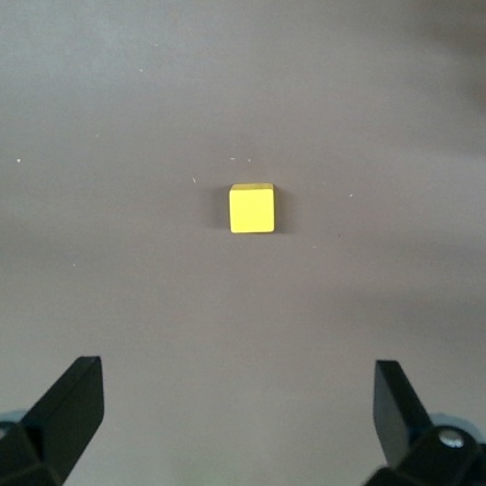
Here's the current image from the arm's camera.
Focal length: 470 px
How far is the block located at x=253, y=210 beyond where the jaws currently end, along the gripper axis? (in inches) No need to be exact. Estimated 14 inches.
